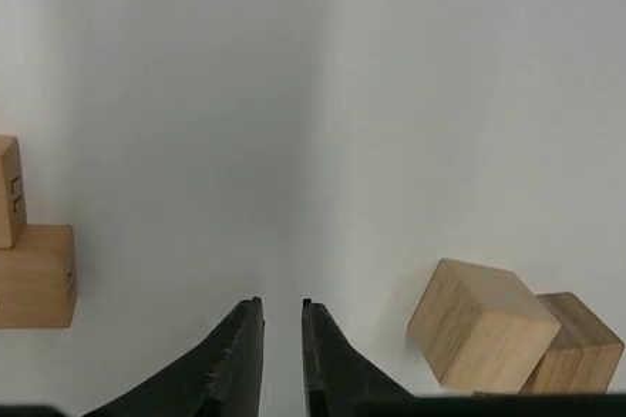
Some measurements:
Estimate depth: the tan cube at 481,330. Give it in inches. 6.3 in
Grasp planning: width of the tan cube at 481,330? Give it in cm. 4.0 cm
